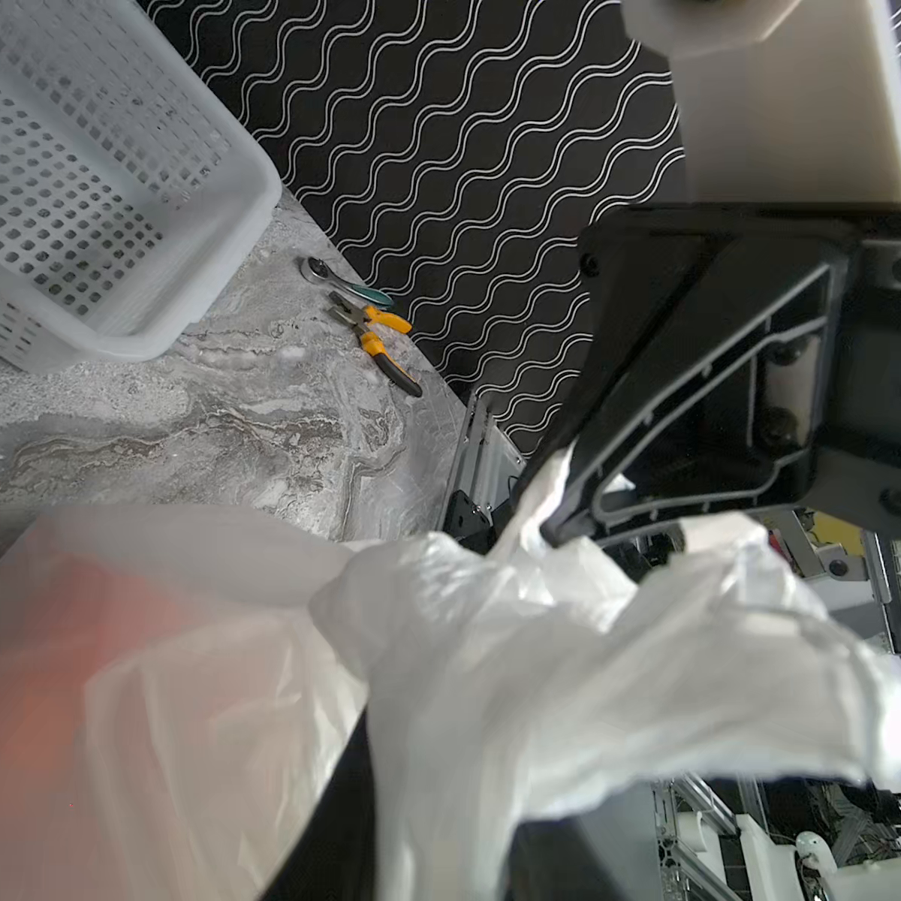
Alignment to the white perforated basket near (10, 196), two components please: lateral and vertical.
left: 30.0 cm, up: 6.4 cm
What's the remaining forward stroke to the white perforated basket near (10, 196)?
about 31.5 cm
